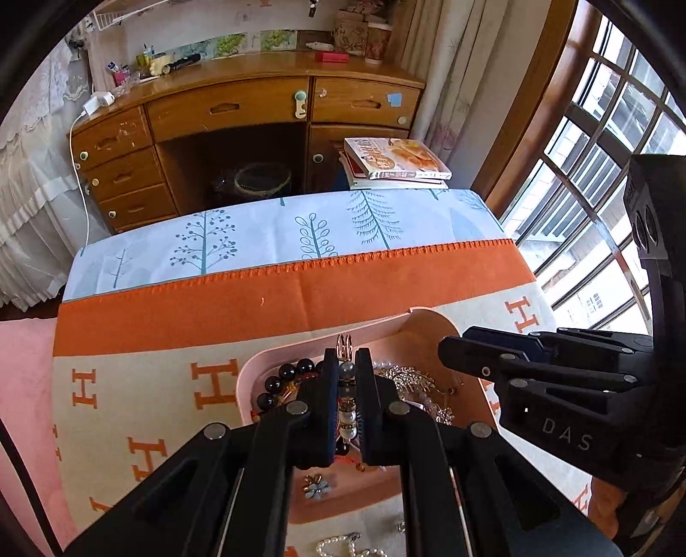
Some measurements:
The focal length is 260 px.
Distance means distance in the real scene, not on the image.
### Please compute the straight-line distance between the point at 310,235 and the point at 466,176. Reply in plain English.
About 28.2 in.

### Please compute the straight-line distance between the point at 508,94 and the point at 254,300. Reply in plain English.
About 31.7 in.

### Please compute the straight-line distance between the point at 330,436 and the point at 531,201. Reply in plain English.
About 39.6 in.

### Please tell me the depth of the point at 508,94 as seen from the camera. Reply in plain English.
18.2 in from the camera.

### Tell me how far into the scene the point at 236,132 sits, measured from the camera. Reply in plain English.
Its depth is about 31.8 in.

